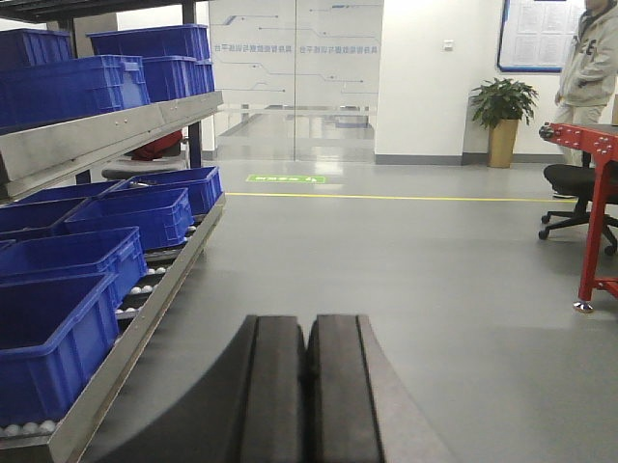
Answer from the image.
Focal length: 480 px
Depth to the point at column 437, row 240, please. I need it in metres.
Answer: I'd estimate 2.9 meters.
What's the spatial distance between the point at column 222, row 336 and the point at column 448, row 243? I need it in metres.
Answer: I get 1.6 meters.
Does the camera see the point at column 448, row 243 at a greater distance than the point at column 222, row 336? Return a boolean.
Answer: True
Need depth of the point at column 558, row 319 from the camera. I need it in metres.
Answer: That's 2.0 meters.
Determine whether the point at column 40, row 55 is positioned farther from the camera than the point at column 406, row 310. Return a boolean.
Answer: False
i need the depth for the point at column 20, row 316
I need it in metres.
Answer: Roughly 1.1 meters.
